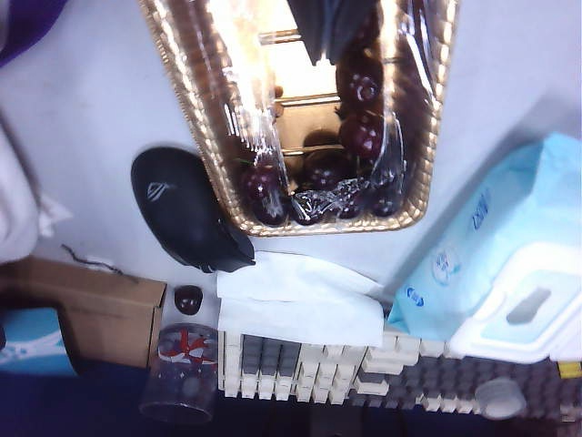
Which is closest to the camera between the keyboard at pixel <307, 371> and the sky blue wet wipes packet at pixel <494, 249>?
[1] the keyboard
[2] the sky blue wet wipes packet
2
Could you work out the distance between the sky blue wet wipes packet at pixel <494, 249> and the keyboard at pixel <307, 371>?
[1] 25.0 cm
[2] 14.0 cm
1
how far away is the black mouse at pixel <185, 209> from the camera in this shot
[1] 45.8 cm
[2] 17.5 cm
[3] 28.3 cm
3
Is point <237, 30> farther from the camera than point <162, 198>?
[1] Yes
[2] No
2
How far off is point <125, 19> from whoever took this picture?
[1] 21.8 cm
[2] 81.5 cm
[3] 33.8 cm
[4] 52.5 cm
1
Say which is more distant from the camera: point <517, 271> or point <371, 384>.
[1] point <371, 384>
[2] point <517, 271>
1
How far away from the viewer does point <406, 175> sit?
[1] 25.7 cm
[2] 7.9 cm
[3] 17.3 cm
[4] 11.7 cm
1
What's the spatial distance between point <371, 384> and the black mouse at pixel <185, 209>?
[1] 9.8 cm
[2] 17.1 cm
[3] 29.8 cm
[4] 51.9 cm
3
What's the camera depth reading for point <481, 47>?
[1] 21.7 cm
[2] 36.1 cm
1
